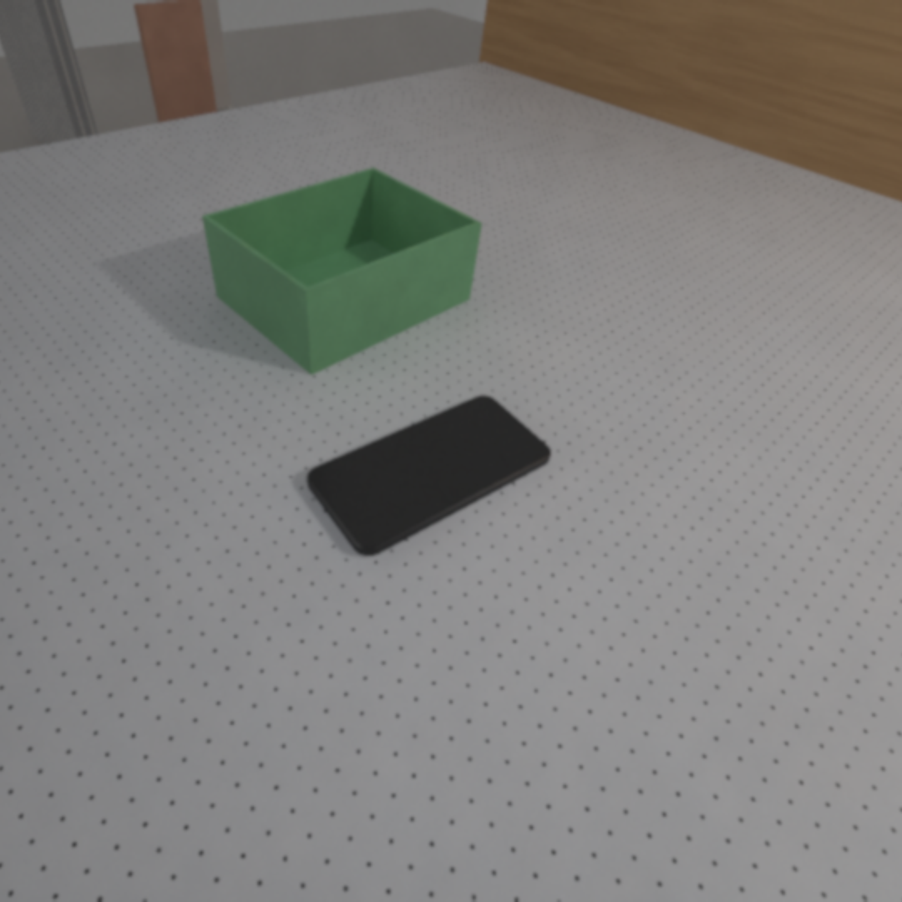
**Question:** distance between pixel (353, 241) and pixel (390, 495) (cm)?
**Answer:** 30.1

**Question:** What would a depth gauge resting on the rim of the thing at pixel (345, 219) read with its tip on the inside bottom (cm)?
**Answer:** 6.4

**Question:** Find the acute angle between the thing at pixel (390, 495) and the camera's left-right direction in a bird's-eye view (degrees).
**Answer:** 38

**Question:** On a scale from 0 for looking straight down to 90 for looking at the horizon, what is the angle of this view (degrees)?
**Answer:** 45

